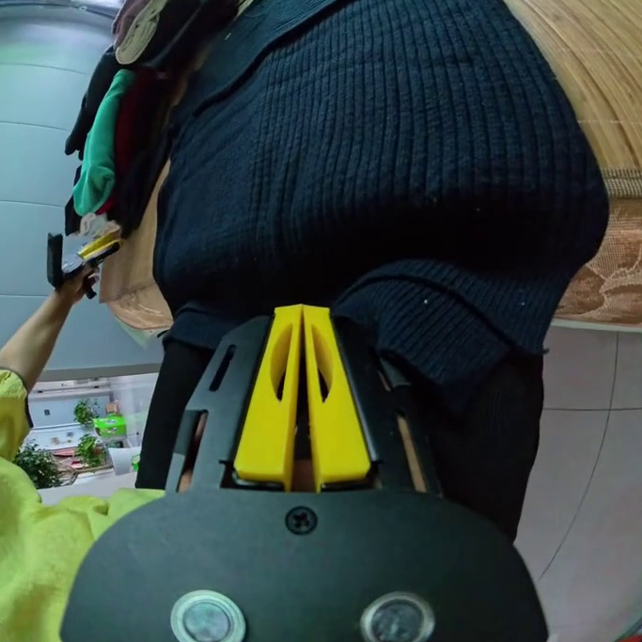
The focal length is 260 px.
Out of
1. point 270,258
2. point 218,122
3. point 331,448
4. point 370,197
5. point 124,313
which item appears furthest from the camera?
point 124,313

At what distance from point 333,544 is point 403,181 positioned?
0.144m

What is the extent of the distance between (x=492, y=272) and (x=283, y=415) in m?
0.114

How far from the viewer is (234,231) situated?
0.202 m

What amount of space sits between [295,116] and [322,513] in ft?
0.768

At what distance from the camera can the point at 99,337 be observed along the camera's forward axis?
3.745 ft

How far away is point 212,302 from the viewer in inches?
10.12

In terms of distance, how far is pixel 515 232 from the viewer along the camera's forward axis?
99mm

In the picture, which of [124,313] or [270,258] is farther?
[124,313]

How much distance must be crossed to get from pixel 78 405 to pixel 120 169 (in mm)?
3989

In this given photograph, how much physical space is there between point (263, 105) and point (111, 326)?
152.7 cm

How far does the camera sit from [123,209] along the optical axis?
1.614 feet

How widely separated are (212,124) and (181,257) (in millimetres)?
179

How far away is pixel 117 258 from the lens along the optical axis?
2.054ft

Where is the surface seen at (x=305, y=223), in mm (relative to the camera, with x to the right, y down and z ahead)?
(-10, -61, 158)

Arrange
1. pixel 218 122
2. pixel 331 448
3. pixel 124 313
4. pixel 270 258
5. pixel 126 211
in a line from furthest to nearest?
pixel 124 313, pixel 126 211, pixel 218 122, pixel 270 258, pixel 331 448

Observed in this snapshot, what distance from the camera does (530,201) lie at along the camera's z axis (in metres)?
0.090

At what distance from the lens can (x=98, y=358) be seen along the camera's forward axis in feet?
3.722

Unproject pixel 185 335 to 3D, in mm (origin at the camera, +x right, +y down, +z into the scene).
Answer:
(-143, 15, 255)

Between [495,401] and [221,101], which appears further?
[221,101]

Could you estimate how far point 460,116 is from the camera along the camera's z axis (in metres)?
0.101

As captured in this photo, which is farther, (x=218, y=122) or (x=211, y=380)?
(x=218, y=122)

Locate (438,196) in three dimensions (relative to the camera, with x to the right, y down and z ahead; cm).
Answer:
(5.7, -5.9, 11.1)
